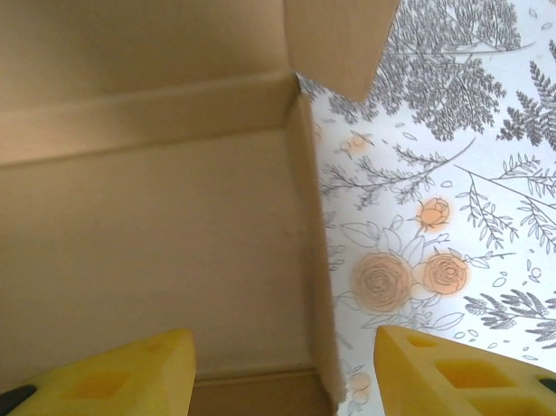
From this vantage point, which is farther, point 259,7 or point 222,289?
point 222,289

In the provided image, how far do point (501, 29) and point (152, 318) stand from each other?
0.298 meters

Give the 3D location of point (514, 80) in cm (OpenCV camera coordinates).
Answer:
(15.3, -8.2, 22.5)

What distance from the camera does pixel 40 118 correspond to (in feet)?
0.659

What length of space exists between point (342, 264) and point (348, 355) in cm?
5.8

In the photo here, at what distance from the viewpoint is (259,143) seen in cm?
23.4

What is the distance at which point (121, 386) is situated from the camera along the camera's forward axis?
6.8cm

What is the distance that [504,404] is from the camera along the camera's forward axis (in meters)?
0.058

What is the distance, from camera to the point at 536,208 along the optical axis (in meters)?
0.221

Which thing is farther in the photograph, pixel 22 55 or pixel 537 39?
pixel 537 39

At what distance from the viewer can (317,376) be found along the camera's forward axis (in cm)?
21.5

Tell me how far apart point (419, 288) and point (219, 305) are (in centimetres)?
13.0

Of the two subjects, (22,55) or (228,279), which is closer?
(22,55)

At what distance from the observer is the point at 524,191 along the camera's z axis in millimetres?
222

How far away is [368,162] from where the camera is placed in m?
0.229

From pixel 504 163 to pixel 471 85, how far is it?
55 millimetres

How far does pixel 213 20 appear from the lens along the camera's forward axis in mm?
145

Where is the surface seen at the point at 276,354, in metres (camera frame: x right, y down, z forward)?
(-0.001, 0.095, 0.228)

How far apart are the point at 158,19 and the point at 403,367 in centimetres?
15.0

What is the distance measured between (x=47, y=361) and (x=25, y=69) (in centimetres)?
18.9

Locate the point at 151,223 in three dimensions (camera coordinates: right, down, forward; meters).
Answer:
(-0.085, 0.010, 0.237)
